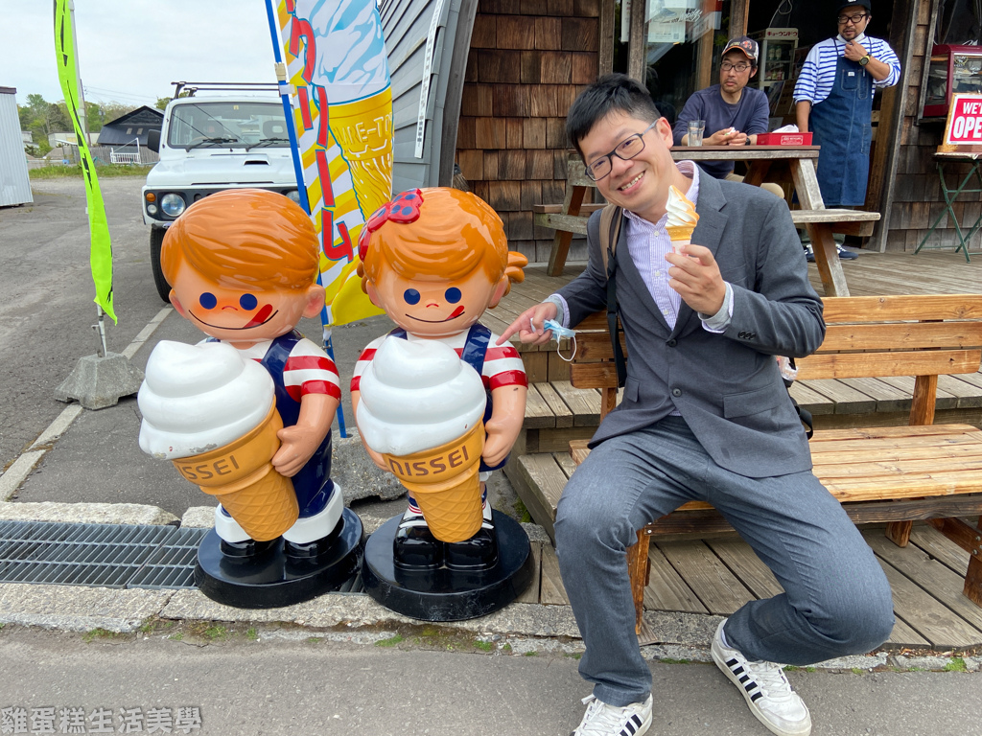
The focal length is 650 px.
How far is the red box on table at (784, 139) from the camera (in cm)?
381.2
